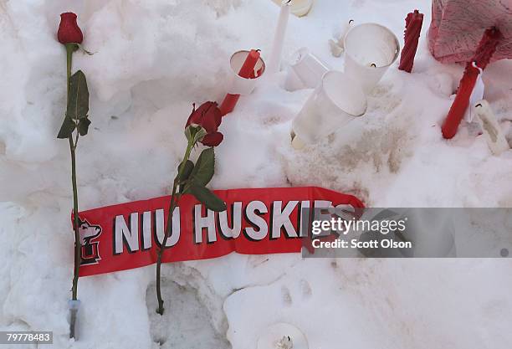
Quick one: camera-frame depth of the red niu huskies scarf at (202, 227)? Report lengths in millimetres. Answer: Close to 1228 millimetres.
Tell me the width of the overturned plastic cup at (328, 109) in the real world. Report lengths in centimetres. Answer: It measures about 6.9 centimetres.
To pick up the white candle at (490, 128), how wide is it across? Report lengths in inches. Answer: Somewhere near 1.0 inches.
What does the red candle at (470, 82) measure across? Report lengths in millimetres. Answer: Somewhere near 20 millimetres.
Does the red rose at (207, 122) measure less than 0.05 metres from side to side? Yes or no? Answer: no
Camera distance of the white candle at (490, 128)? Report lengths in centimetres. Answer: Somewhere near 109.0 centimetres.
